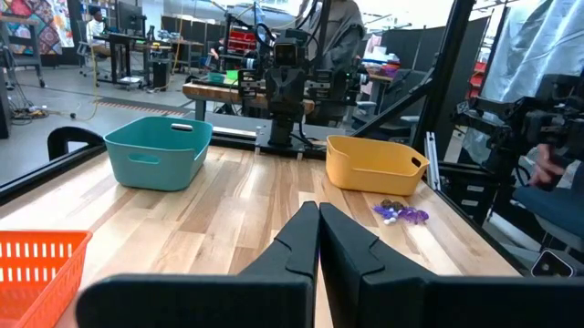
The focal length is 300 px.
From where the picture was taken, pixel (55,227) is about 38 centimeters away.
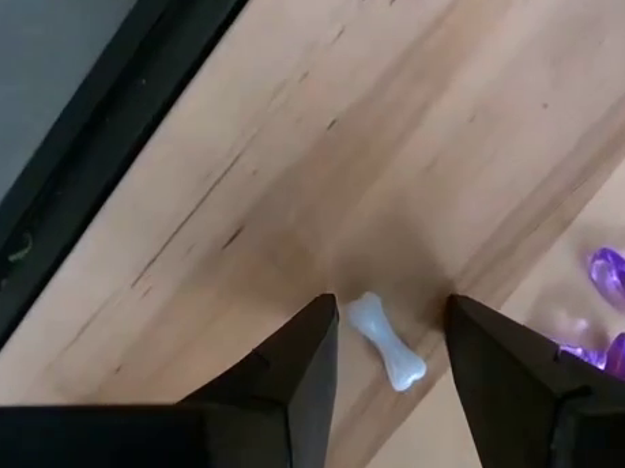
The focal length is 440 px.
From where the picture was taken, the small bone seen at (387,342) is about 11 centimeters away.
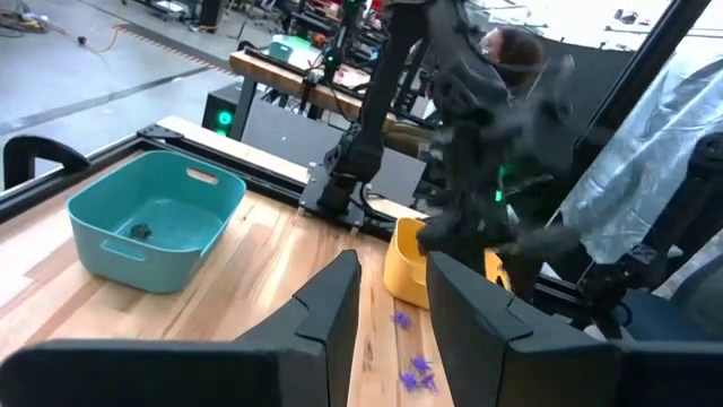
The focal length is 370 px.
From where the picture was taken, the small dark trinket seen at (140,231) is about 47 centimeters away.
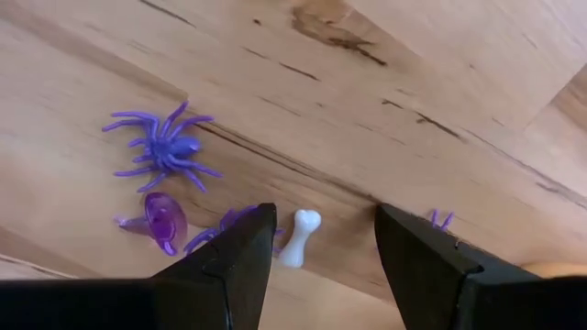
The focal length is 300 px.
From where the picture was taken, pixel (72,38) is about 8 centimeters away.
